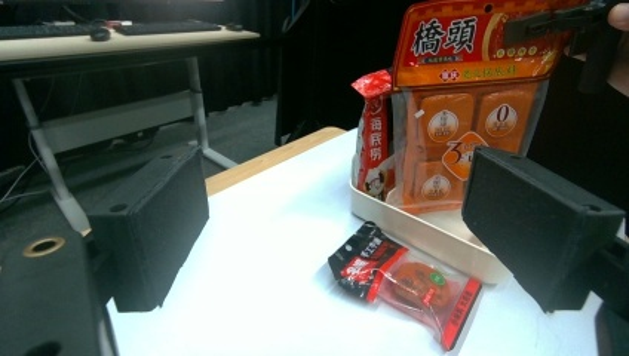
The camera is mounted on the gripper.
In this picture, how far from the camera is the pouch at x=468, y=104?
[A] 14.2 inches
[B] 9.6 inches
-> [A] 14.2 inches
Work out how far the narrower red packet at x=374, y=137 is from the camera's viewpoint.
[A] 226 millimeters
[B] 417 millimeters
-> [B] 417 millimeters
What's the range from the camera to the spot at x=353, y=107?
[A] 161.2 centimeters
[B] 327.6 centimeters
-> [A] 161.2 centimeters
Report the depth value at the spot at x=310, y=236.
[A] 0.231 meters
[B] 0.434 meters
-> [B] 0.434 meters
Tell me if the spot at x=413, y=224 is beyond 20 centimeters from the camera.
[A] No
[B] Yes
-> [B] Yes
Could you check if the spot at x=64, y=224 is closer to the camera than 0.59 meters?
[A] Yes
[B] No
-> [B] No
